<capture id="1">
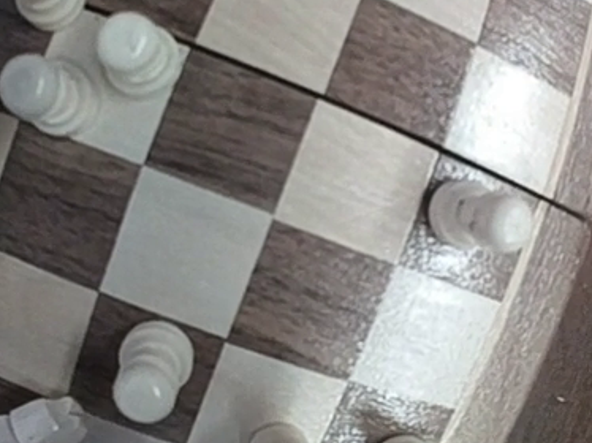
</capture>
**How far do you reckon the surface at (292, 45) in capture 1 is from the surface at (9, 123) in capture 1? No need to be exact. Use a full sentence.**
From the surface at (292, 45) in capture 1 to the surface at (9, 123) in capture 1 it is 7cm.

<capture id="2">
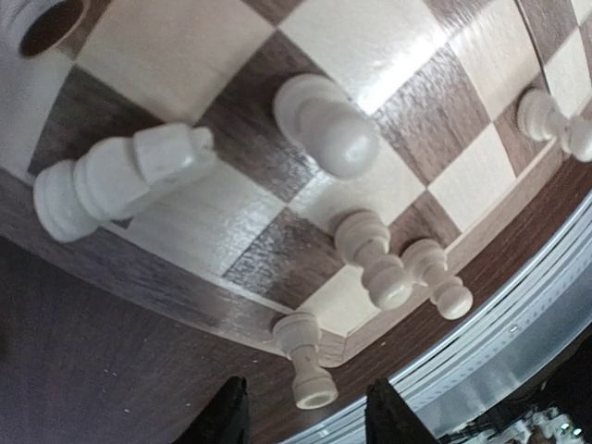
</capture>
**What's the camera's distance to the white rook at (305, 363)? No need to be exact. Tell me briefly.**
The white rook at (305, 363) sits 9cm from the camera.

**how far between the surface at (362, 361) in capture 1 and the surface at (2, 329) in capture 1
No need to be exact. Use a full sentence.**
Taking depth into account, the surface at (362, 361) in capture 1 and the surface at (2, 329) in capture 1 are 9cm apart.

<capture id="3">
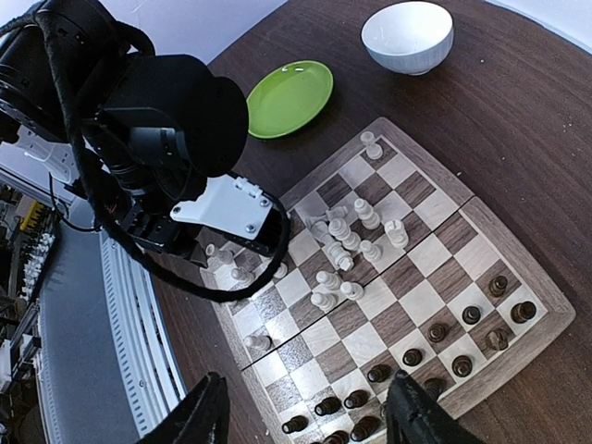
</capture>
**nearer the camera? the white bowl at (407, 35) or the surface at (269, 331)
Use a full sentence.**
Comparing how far the white bowl at (407, 35) and the surface at (269, 331) are from the camera, the nearer is the surface at (269, 331).

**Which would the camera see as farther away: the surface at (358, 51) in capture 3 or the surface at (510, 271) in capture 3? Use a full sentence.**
Ranking the surface at (358, 51) in capture 3 and the surface at (510, 271) in capture 3 by depth, the farther comes out as the surface at (358, 51) in capture 3.

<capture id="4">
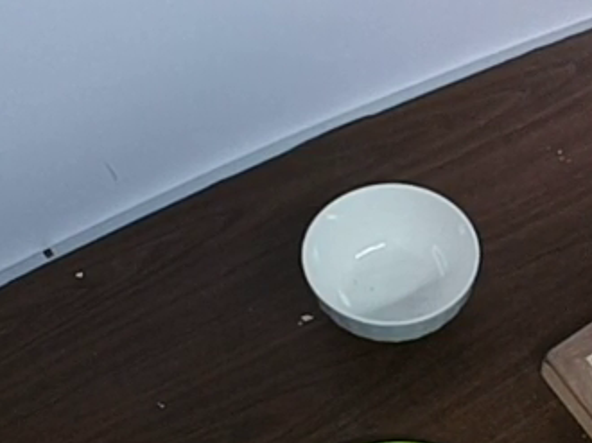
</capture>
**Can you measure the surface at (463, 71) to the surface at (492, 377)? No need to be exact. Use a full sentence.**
Taking depth into account, the surface at (463, 71) and the surface at (492, 377) are 35cm apart.

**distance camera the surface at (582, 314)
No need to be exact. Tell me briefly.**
From the lens, the surface at (582, 314) is about 41cm away.

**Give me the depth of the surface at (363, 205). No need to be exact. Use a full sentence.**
In this image, the depth of the surface at (363, 205) is roughly 44cm.

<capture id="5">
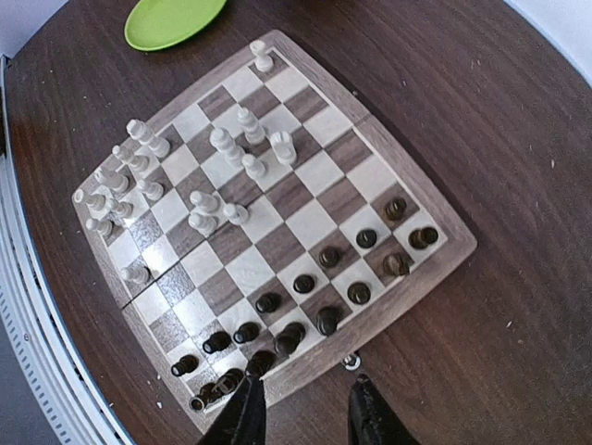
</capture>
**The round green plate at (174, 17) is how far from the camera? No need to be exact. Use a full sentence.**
In this image, the depth of the round green plate at (174, 17) is roughly 33cm.

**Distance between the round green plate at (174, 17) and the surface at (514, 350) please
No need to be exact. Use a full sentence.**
A string stretched from the round green plate at (174, 17) to the surface at (514, 350) would measure 54cm.

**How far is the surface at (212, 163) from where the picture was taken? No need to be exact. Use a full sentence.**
The distance between the camera and the surface at (212, 163) comes out to 26cm.

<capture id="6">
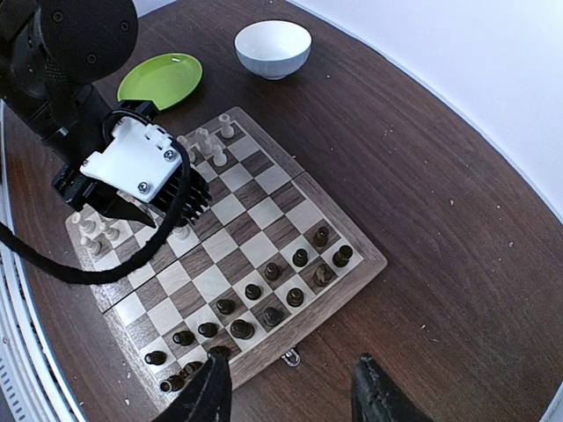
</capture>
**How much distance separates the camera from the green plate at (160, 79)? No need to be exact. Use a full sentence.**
Along the camera's viewing axis, the green plate at (160, 79) is 45cm out.

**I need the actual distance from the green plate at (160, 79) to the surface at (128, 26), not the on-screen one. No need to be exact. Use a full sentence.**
From the green plate at (160, 79) to the surface at (128, 26) it is 38cm.

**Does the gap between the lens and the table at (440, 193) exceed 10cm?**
yes

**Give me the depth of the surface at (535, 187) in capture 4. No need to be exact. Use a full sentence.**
The range from the camera to the surface at (535, 187) in capture 4 is 49cm.

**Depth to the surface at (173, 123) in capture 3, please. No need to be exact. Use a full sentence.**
The range from the camera to the surface at (173, 123) in capture 3 is 13cm.

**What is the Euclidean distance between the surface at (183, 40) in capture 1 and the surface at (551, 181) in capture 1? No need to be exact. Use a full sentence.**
distance from the surface at (183, 40) in capture 1 to the surface at (551, 181) in capture 1 is roughly 10cm

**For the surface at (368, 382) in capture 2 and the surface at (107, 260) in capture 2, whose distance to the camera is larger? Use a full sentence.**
Ranking the surface at (368, 382) in capture 2 and the surface at (107, 260) in capture 2 by depth, the farther comes out as the surface at (368, 382) in capture 2.

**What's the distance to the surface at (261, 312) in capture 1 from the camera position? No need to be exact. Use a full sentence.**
The camera depth at the surface at (261, 312) in capture 1 is 12cm.

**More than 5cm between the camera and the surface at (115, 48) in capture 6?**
yes

